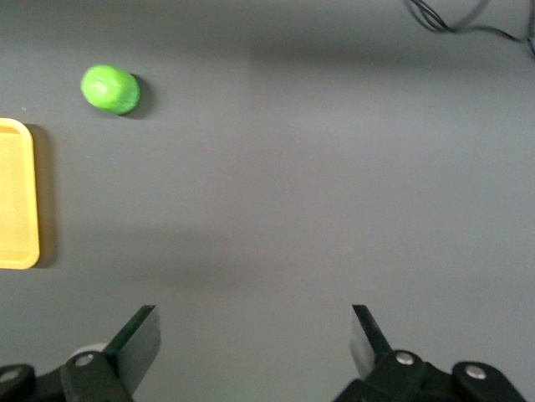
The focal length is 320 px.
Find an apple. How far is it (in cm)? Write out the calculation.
Pixel: (109, 89)
Edges: (103, 110), (117, 67)
Apparent size = √((117 − 103)² + (110 − 67)²) = 45 px
True size ≈ 6.9 cm
Depth = focal length × true size / apparent size = 320 × 6.9 / 45 = 49.1 cm
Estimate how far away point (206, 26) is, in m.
0.532
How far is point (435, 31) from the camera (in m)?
0.527
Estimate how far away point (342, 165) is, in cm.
56.3
